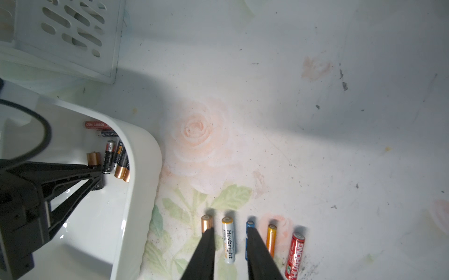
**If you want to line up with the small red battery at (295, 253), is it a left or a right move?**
right

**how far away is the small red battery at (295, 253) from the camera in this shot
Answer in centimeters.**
approx. 17.6 centimeters

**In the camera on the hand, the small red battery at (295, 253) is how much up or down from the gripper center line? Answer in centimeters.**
down 9.3 centimeters

